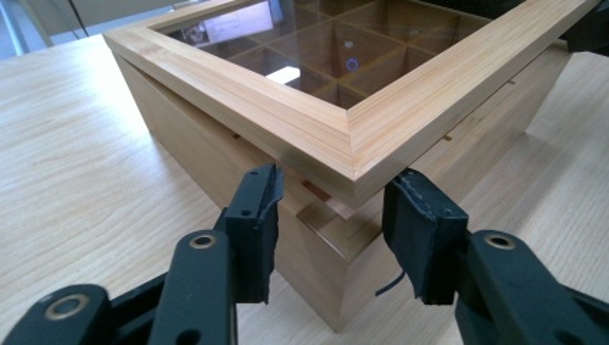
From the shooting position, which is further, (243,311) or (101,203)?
(101,203)

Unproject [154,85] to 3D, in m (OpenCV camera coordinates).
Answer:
(-0.091, -0.053, 0.188)

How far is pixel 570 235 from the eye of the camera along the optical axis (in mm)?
190

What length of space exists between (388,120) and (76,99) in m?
0.343

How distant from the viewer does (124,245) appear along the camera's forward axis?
0.639 feet

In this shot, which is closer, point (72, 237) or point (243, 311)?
point (243, 311)

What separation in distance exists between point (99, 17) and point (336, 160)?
1.697 metres

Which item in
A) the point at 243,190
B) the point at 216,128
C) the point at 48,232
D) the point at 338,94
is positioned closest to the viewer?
the point at 243,190

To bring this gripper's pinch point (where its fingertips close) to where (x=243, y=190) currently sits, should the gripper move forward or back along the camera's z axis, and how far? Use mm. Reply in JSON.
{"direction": "back", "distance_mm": 30}

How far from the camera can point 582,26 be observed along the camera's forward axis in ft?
0.603

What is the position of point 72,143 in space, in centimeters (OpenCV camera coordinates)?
(-20.0, -2.6, 26.6)

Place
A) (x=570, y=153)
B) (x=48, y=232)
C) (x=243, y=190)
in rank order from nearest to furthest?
1. (x=243, y=190)
2. (x=48, y=232)
3. (x=570, y=153)

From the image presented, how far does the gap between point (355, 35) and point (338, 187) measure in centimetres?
19.4

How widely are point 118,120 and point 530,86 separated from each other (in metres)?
0.321

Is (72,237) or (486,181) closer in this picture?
(72,237)

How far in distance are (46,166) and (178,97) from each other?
0.157 metres

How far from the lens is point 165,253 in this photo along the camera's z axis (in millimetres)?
189

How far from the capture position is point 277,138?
94 millimetres

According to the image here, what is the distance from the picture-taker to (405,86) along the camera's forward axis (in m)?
0.110

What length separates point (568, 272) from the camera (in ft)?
0.571

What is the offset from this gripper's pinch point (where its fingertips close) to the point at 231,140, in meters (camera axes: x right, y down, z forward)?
(-0.043, -0.022, 0.030)

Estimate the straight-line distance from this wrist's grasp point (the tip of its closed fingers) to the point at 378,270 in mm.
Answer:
42

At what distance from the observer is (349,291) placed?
115 millimetres

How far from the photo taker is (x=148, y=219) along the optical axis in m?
0.208

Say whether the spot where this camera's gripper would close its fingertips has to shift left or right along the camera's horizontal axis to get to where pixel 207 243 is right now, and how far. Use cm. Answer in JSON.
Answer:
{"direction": "left", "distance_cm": 3.1}

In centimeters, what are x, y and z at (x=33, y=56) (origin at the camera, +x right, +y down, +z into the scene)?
(-33.8, -14.5, 38.7)

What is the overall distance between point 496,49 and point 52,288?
25.7cm
